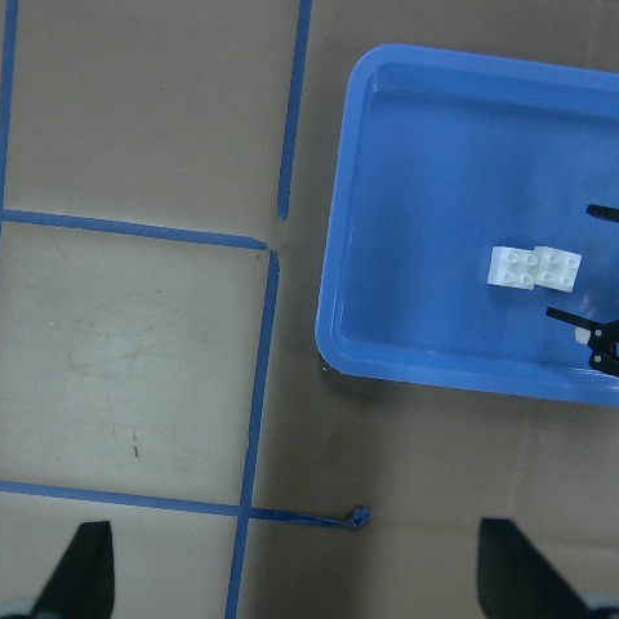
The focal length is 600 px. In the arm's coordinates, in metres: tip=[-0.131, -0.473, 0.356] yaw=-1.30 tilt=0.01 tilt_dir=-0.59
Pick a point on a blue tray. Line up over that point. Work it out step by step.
Blue tray: pixel (471, 154)
Spot straight below the gripper: (264, 335)
Offset right in the image ≈ 0.176 m
Offset up in the image ≈ 0.153 m
Image right, in the arm's axes = (cos(yaw), sin(yaw)) = (cos(-1.30), sin(-1.30)) = (0.267, -0.964)
Image up, in the arm's axes = (-sin(yaw), cos(yaw)) = (0.964, 0.267)
Move = offset right × image right + offset up × image up = 0.176 × (0.267, -0.964) + 0.153 × (0.964, 0.267) = (0.194, -0.129) m
Target = tip + move = (-0.131, -0.473) + (0.194, -0.129) = (0.063, -0.602) m
Distance to move = √(0.194² + (-0.129)²) = 0.233 m
Lined up to begin with (within 0.02 m)? 0.233 ≥ 0.02, so no
